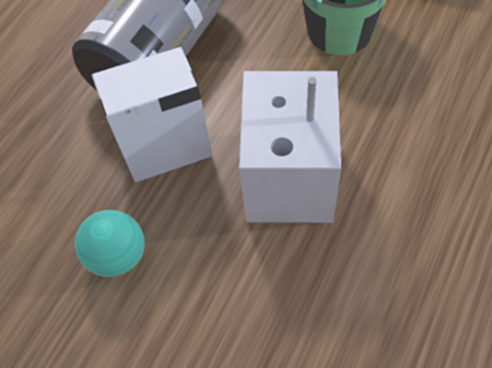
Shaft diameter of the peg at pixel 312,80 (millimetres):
5 mm
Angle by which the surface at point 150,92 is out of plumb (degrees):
90°
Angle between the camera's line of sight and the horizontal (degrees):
60°
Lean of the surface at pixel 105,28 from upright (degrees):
82°
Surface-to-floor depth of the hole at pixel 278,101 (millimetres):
8 mm
